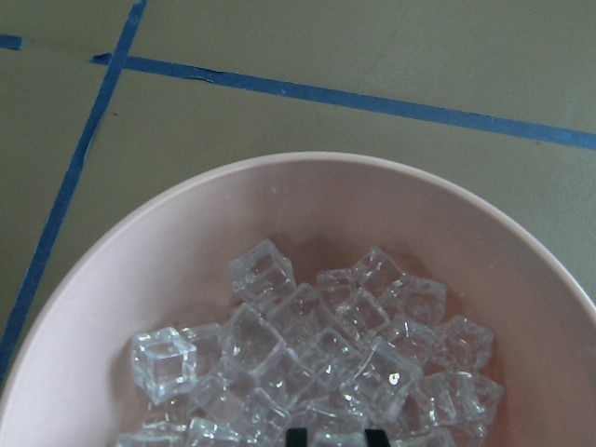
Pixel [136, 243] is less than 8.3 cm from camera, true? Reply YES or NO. NO.
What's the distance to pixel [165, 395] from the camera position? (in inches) Its depth is about 7.2 in.
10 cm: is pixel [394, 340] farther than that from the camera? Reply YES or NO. YES.
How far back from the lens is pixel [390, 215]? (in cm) Roughly 17.6 cm.
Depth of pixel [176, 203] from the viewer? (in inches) Depth: 6.1 in.
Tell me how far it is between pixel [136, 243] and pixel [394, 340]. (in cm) ~11.5 cm
